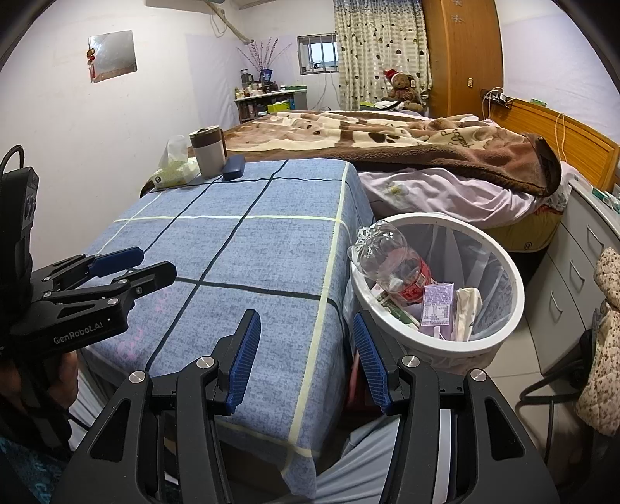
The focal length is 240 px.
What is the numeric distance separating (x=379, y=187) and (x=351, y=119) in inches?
40.00

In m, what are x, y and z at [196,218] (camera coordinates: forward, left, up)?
(0.423, 0.206, 0.075)

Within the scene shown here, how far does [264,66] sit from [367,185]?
2.700m

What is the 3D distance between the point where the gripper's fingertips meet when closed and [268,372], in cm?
9.8

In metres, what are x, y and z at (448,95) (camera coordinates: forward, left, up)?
(1.406, -1.232, 1.375)

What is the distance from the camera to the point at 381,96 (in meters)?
2.146

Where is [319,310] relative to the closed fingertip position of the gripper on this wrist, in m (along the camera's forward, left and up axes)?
(0.113, -0.015, -0.019)

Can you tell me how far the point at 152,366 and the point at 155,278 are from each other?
0.120 m

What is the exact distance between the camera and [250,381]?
18.7cm

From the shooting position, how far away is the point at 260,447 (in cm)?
15.7

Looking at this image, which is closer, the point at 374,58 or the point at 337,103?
the point at 374,58

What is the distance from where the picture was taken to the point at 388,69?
191.3 centimetres

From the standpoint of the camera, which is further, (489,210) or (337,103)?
(337,103)

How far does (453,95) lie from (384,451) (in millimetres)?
2270

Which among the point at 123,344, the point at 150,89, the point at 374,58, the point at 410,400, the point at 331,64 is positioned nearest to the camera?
the point at 410,400

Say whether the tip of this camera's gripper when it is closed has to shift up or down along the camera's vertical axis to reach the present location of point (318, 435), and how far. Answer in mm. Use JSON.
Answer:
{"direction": "down", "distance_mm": 128}

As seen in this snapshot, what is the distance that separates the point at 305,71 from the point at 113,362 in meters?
3.113

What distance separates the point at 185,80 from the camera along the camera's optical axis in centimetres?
143.9

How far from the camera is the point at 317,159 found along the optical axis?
1.949 ft

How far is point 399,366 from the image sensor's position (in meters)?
0.075

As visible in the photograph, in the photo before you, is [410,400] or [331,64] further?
[331,64]

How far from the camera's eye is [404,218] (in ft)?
1.129

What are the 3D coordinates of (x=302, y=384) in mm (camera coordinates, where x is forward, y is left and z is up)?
(183, 1, -108)

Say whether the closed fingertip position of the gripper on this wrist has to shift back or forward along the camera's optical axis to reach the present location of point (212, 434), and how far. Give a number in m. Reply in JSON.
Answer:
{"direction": "back", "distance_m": 0.080}

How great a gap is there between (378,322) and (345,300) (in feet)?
0.200

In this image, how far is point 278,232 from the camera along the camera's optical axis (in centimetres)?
35.5

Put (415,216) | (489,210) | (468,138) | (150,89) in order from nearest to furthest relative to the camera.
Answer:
(415,216) → (489,210) → (468,138) → (150,89)
